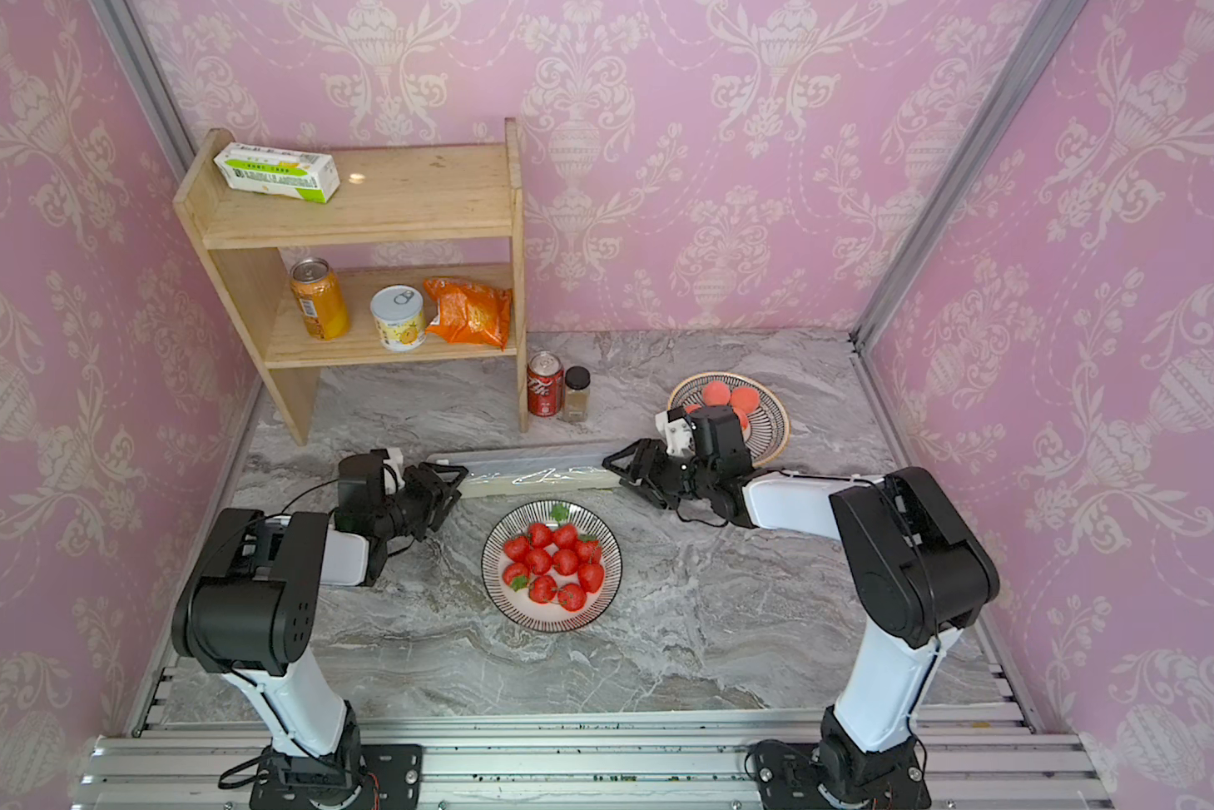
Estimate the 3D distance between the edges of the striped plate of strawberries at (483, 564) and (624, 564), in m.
0.206
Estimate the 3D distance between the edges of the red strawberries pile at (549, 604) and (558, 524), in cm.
11.4
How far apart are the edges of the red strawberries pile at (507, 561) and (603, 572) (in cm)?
13.9
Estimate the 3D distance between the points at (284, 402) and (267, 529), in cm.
45.3
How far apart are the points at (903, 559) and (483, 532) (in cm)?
60.1
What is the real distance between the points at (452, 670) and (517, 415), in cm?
41.0
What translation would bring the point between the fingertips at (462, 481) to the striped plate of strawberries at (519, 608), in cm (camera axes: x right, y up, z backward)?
9.2, -16.6, 8.9
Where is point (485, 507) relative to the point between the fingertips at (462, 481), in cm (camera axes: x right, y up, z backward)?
3.4, -4.6, -3.0
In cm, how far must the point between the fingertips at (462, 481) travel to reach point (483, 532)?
8.6
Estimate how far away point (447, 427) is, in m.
1.091
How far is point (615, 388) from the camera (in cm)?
115.3
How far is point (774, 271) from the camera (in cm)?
115.4
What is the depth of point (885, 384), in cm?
121.0
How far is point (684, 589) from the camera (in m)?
0.905
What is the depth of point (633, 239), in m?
1.084
